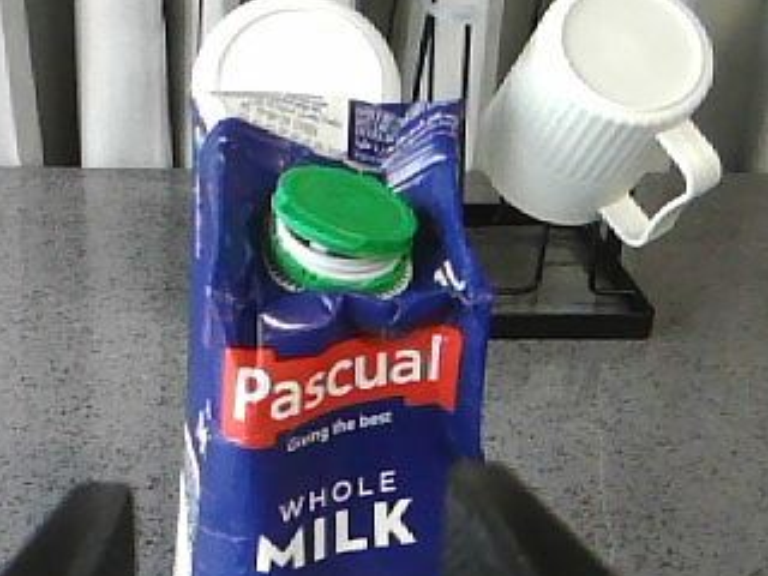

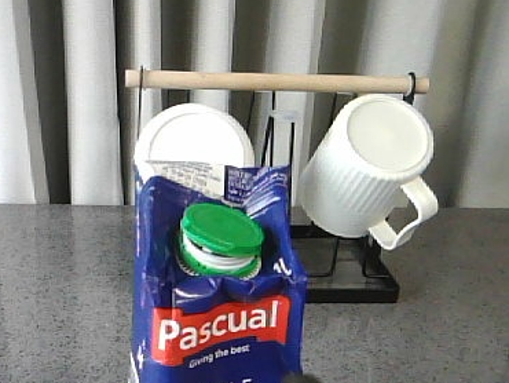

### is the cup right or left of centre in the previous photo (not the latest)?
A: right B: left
A

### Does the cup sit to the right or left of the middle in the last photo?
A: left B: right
B

